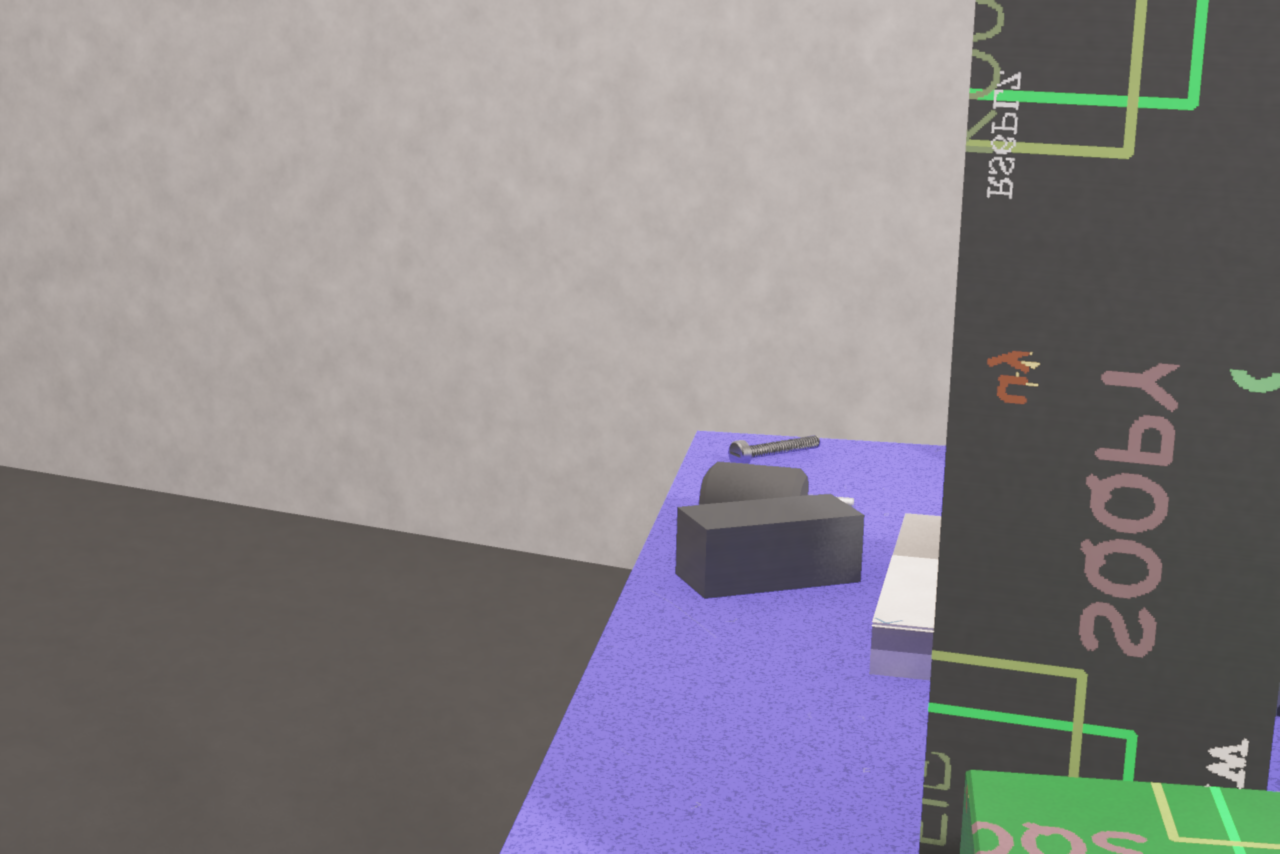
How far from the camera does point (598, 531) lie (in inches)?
136.84

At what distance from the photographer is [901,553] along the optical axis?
0.664 metres

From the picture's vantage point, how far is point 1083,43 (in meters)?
0.342

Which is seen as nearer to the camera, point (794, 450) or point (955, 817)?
point (955, 817)

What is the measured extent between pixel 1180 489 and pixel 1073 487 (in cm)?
1.9

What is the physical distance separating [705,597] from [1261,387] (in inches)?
13.25

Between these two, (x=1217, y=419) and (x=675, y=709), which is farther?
(x=675, y=709)

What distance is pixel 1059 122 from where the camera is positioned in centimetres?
34.6

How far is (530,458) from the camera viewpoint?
349.8 centimetres

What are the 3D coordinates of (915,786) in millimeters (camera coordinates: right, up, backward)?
(75, -97, -524)

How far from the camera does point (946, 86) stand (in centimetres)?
304.4

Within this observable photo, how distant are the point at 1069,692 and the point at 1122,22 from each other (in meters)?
0.126

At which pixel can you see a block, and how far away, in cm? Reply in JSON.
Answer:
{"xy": [769, 545], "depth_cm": 66.9}

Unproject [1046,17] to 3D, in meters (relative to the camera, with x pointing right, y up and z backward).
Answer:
(0.072, 0.073, -0.343)

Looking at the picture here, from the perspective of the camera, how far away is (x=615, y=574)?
11.273ft

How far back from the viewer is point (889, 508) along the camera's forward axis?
0.773 metres

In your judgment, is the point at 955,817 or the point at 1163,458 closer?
the point at 1163,458
